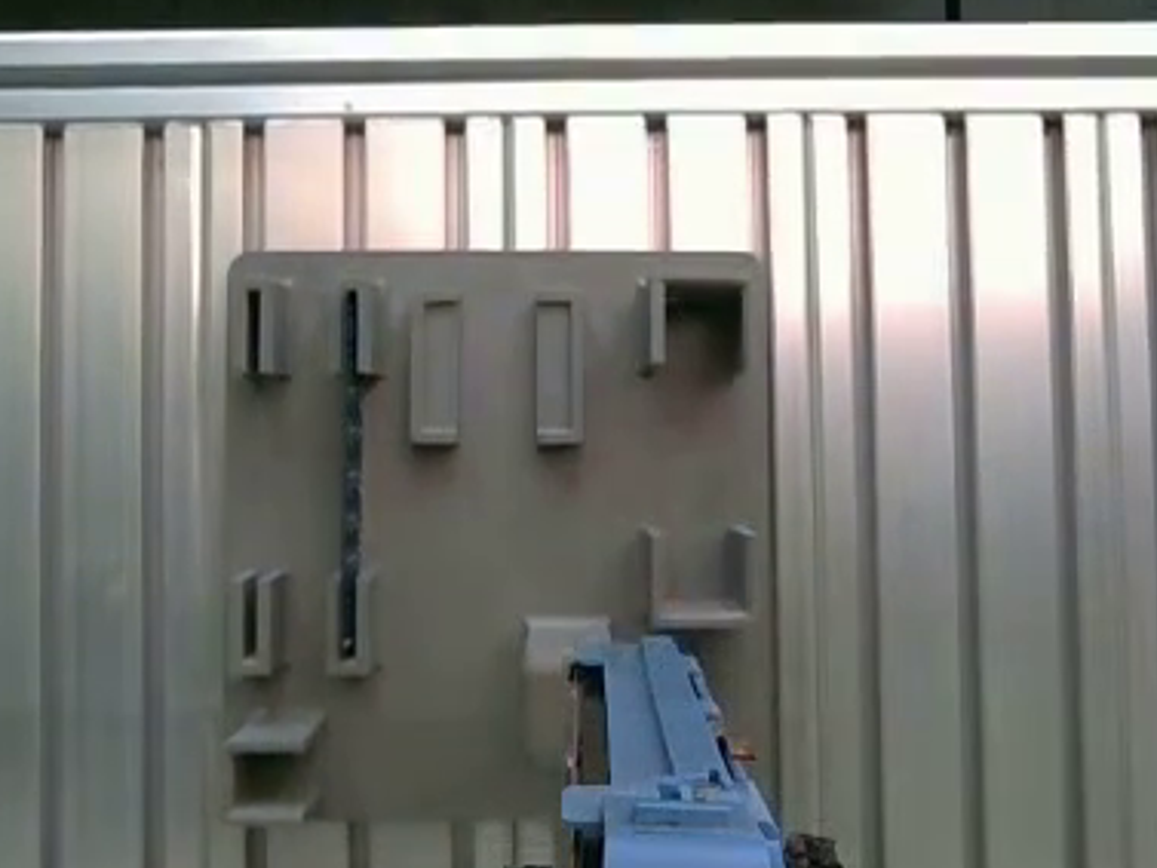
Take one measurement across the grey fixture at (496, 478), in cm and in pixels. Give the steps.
Real span ≈ 21.2 cm
Edges: (494, 256), (501, 814)
Apparent span = √((501 − 494)² + (814 − 256)²) = 558 px
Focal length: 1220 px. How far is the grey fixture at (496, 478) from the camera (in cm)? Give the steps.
Depth = focal length × real span / apparent span = 1220 × 21.2 / 558 = 46.4 cm
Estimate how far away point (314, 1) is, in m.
1.29
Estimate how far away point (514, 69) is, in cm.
48.1
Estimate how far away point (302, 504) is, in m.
0.46
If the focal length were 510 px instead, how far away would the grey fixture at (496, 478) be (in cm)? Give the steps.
Depth = focal length × real span / apparent span = 510 × 21.2 / 558 = 19.4 cm
